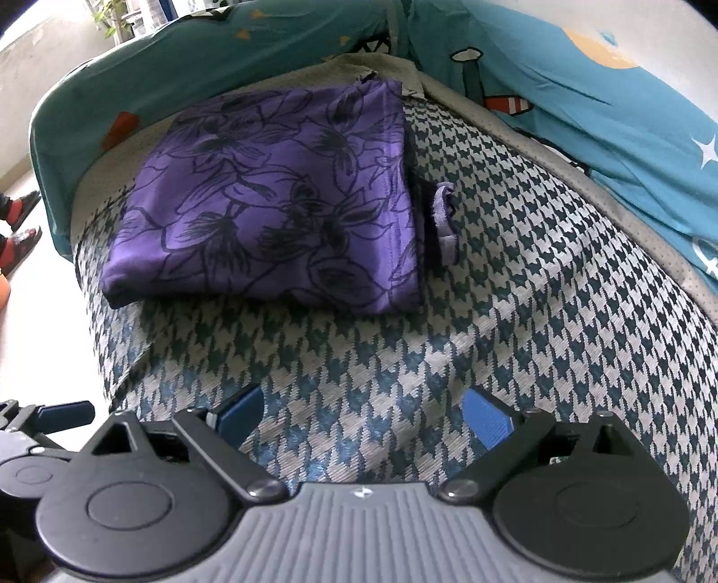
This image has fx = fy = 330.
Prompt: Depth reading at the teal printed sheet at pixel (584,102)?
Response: around 10 inches

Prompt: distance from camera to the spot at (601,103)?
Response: around 10 inches

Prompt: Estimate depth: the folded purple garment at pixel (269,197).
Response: around 8 inches

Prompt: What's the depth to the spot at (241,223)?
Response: around 8 inches

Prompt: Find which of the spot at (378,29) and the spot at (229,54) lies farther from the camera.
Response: the spot at (378,29)

